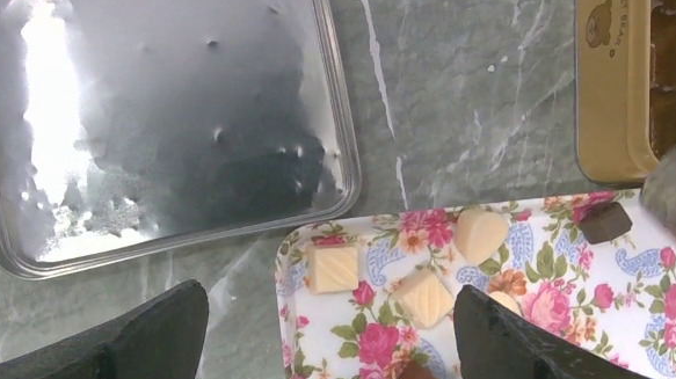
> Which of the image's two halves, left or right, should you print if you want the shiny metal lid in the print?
left
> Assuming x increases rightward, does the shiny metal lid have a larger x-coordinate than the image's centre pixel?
no
